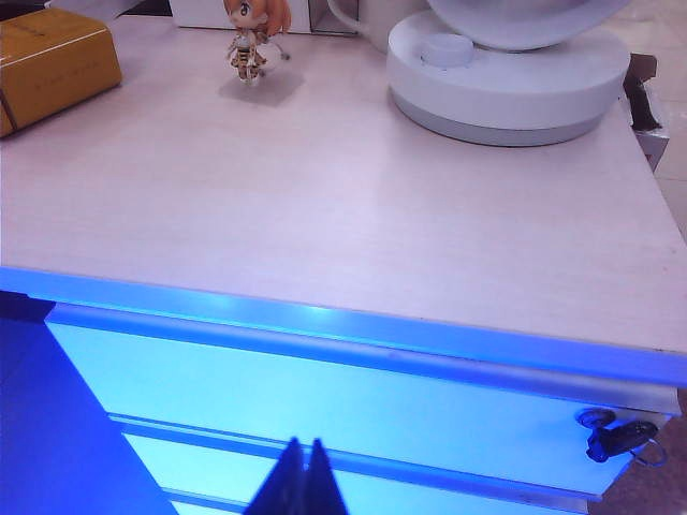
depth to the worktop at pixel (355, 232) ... 32.6 centimetres
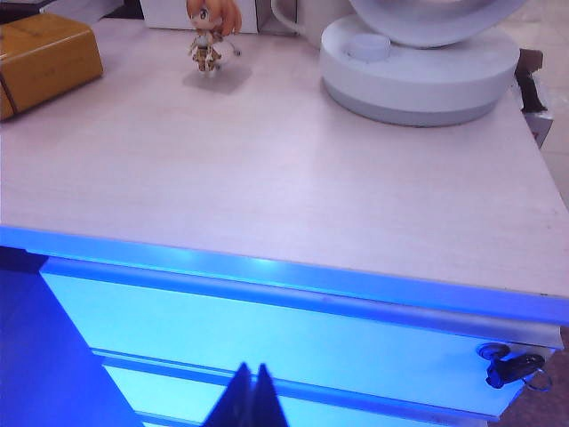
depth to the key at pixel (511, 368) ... 29.5 centimetres
